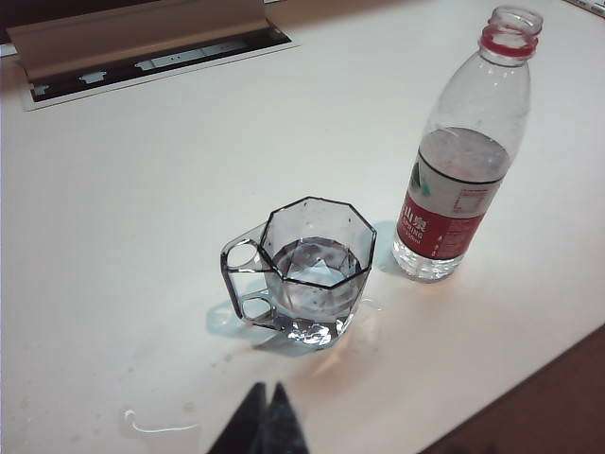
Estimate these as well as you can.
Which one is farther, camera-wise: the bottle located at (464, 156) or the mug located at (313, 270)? The mug.
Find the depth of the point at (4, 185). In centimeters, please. 45.4 cm.
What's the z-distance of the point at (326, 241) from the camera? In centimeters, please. 34.1 cm.
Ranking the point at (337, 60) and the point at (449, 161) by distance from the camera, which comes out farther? The point at (337, 60).
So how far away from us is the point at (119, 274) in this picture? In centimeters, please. 38.9 cm.
